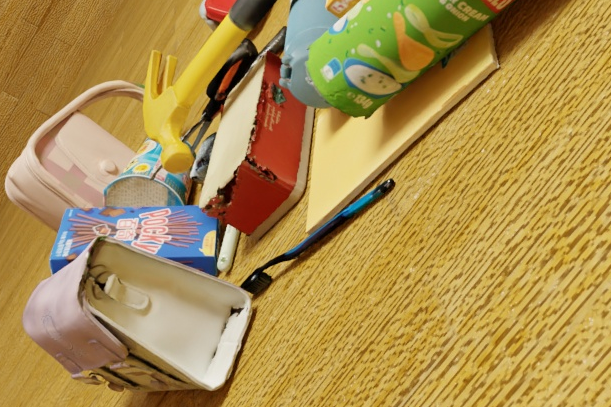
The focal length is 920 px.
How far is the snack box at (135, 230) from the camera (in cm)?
88.9
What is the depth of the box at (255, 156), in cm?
84.1
